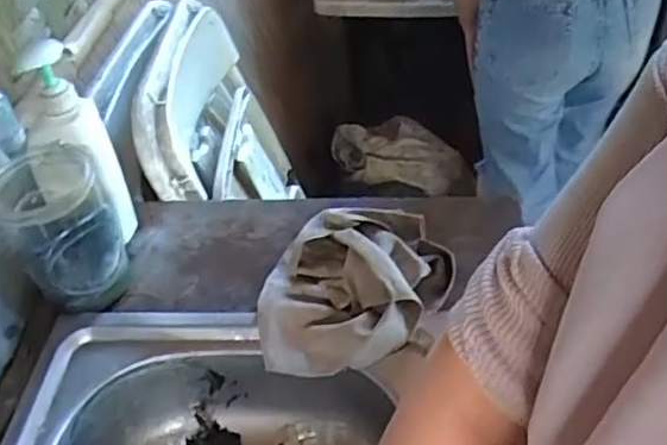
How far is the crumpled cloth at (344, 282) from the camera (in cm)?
65.0
